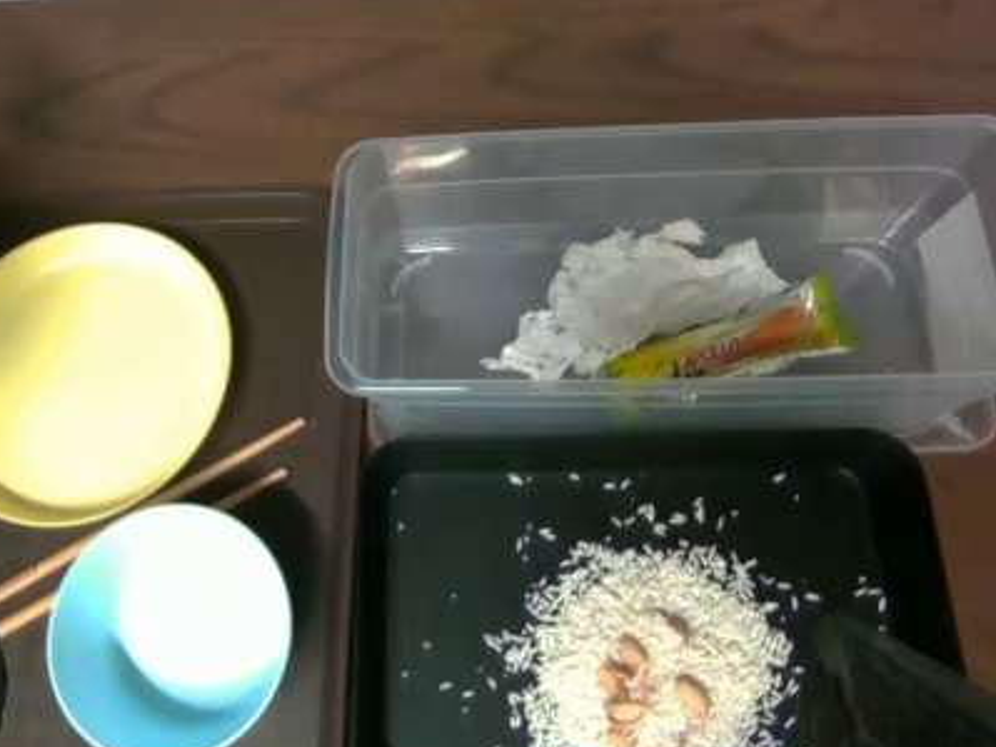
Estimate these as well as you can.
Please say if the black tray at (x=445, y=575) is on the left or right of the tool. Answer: Right.
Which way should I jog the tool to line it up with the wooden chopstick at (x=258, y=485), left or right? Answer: Left.
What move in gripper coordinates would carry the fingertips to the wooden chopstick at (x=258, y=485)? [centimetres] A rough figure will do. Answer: 8 cm to the left, then 17 cm down, then 31 cm forward.
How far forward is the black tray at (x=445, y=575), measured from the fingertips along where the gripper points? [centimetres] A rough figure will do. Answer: ~27 cm.
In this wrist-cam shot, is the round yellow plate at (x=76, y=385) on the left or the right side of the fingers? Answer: Left.
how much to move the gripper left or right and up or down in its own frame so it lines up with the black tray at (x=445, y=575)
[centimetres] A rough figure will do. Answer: 3 cm to the right, then 20 cm down.
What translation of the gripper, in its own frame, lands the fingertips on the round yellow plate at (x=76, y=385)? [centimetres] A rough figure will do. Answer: 19 cm to the left, then 13 cm down, then 37 cm forward.
